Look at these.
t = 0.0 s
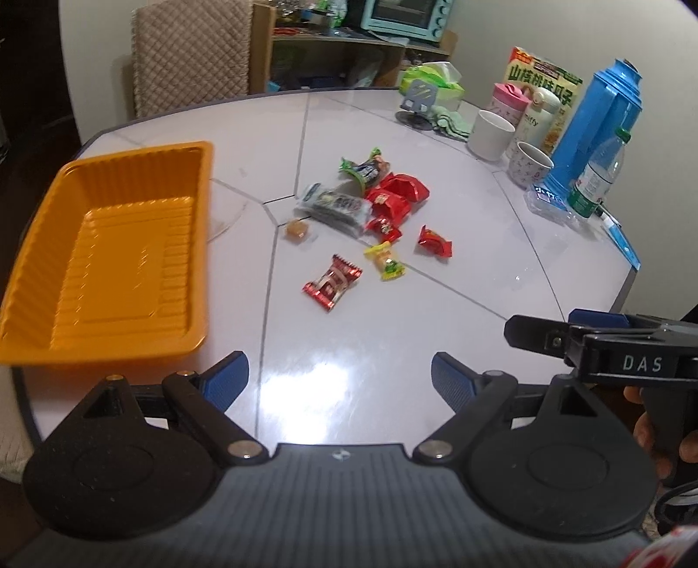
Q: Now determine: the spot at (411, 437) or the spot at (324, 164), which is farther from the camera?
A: Probably the spot at (324, 164).
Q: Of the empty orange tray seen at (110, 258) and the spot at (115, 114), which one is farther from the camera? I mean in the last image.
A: Looks like the spot at (115, 114).
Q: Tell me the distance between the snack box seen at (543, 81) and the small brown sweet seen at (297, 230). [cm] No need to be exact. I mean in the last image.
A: Somewhere around 73 cm.
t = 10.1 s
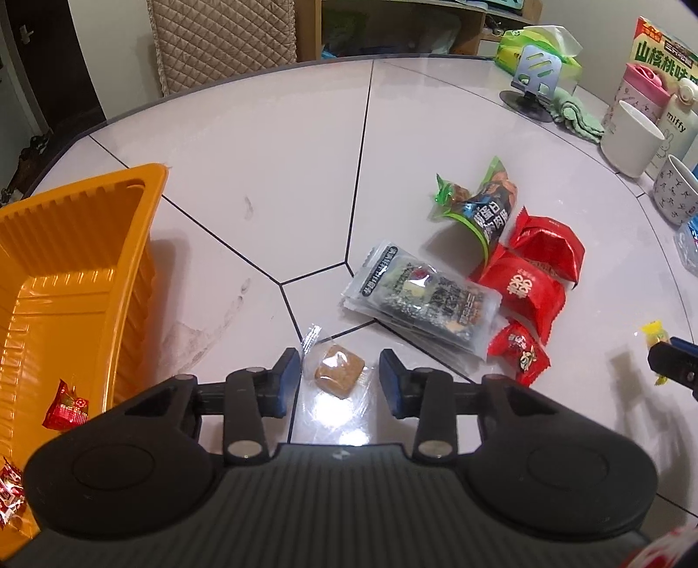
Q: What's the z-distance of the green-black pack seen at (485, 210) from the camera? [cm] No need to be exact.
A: That's 20 cm.
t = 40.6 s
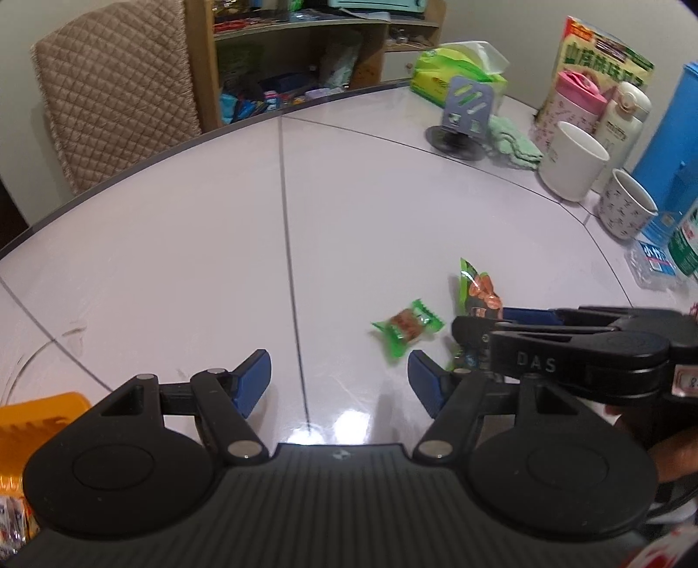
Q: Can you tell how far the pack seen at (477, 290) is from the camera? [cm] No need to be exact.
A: Roughly 22 cm.
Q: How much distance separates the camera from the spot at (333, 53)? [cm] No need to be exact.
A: It's about 101 cm away.
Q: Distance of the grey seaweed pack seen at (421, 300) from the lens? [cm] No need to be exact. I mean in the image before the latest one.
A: It's 17 cm away.
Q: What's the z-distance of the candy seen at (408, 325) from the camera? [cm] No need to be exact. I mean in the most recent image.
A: 21 cm from the camera.
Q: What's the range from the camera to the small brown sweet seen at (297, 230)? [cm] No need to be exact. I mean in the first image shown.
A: 36 cm.
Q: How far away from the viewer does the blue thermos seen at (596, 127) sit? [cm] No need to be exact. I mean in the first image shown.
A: About 42 cm from the camera.
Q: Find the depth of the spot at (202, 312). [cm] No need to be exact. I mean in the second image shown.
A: It's about 19 cm away.
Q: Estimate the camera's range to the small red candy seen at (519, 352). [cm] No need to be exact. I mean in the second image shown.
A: Maybe 16 cm.
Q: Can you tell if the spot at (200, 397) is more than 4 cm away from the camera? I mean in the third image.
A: yep
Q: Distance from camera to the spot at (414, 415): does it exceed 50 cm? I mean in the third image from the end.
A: nope
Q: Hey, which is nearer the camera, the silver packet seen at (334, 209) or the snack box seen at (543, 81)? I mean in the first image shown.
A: The nearer one is the silver packet.
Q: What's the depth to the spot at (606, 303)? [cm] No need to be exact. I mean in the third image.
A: The camera is 26 cm from the spot at (606, 303).
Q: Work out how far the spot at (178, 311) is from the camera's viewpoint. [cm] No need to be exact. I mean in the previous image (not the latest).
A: Somewhere near 19 cm.
